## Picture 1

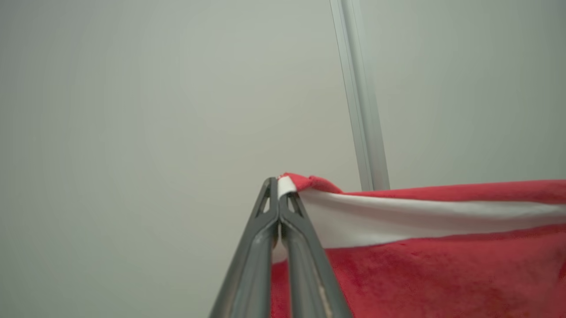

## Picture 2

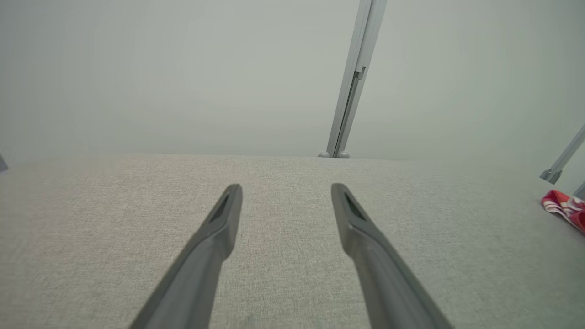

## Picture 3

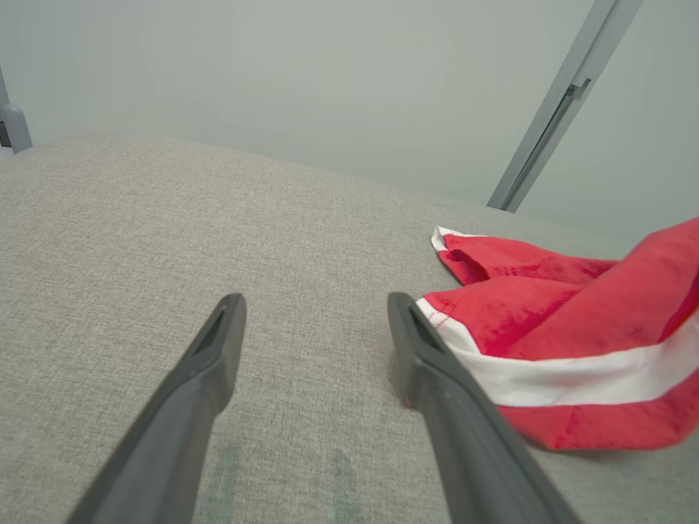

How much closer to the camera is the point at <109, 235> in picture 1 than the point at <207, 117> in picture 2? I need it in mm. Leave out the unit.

253

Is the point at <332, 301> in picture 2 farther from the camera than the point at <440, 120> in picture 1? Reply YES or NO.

NO

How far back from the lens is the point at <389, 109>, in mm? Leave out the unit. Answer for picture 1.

427

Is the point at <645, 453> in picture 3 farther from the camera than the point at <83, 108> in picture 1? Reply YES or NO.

NO

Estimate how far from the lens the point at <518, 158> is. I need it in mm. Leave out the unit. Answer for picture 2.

802

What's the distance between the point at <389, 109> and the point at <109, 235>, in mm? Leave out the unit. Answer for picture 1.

538

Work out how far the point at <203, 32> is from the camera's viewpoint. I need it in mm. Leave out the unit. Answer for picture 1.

383

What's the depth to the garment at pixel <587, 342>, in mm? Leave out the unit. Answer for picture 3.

181

